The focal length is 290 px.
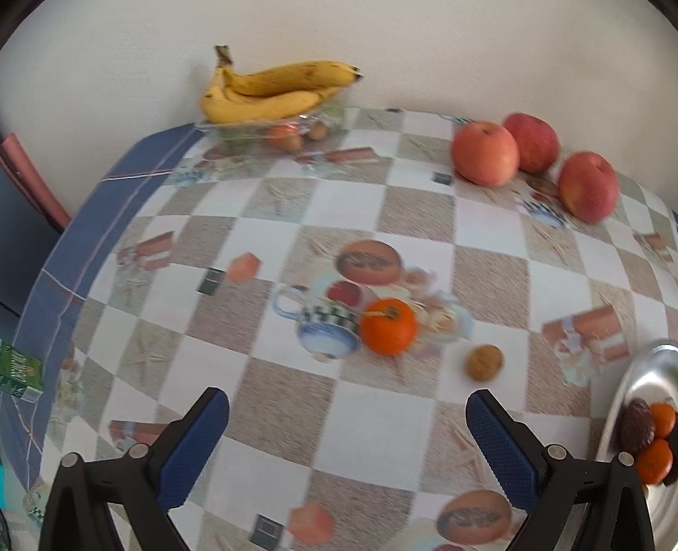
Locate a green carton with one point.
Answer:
(11, 367)

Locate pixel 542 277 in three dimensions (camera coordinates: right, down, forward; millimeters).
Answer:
(167, -3, 194)

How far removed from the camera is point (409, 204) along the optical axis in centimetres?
24.9

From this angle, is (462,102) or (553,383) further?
(462,102)

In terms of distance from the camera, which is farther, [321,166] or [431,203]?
[321,166]

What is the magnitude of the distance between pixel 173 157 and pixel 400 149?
351 millimetres

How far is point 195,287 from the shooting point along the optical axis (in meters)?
0.23

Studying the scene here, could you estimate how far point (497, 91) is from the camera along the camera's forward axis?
289mm

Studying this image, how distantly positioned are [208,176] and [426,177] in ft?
0.85

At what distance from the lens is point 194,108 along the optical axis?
1.426ft

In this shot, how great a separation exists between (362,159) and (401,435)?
0.887 ft

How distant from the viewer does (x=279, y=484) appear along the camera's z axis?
0.14m

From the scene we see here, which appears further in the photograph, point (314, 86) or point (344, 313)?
point (314, 86)

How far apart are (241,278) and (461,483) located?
0.22 m

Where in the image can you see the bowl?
(658,365)

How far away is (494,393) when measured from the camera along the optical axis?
15.8cm

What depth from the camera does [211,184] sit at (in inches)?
12.31

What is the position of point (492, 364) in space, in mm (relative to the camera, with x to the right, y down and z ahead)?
(95, 53, 153)

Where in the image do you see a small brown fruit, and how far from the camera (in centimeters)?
(484, 363), 15.4 centimeters

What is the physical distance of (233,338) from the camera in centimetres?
20.2
